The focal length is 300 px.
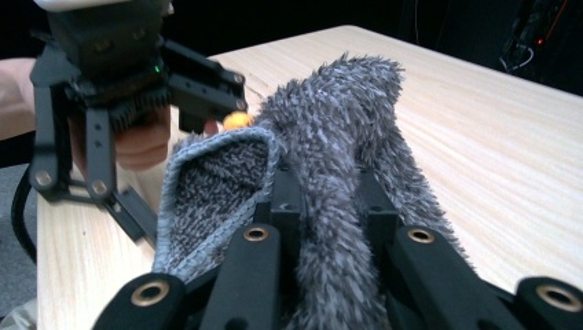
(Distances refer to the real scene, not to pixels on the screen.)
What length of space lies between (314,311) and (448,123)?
1.143ft

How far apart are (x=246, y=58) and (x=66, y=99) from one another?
1.312 feet

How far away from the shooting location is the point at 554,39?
4.898 ft

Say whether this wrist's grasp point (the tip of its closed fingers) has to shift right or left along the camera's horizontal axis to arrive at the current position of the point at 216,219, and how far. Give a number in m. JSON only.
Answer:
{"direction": "left", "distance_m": 0.033}

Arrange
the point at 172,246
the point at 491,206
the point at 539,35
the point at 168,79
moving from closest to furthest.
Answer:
1. the point at 172,246
2. the point at 168,79
3. the point at 491,206
4. the point at 539,35

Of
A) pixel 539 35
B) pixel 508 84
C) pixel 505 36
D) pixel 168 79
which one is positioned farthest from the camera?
pixel 539 35

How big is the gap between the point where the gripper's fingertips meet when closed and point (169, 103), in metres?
0.120

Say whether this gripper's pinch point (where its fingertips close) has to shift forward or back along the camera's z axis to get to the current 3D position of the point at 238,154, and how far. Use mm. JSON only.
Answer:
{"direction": "back", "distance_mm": 18}

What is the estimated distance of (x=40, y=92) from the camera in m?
0.152

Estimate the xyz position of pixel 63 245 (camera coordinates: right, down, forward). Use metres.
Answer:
(-0.176, 0.062, 0.229)

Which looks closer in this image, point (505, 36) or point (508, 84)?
point (508, 84)

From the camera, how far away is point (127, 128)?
0.188m

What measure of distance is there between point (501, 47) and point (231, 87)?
162.9 cm

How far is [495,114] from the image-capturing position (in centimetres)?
36.3

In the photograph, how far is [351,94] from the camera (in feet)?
0.308

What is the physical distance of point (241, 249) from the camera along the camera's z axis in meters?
0.064

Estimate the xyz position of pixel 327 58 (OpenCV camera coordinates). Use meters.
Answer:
(0.064, -0.185, 0.519)

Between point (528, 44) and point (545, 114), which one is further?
point (528, 44)

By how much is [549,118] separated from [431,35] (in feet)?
4.017

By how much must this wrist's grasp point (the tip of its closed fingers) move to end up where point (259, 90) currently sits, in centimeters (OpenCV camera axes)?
(-5.5, -11.4, 31.8)

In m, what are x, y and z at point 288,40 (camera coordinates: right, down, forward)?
(-0.006, -0.252, 0.606)

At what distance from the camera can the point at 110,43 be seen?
154 mm

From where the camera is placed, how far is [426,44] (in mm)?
1417

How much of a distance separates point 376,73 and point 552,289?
0.230ft

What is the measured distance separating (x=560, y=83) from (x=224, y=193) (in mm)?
2030

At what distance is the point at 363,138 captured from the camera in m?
0.094

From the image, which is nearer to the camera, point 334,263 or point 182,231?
point 334,263
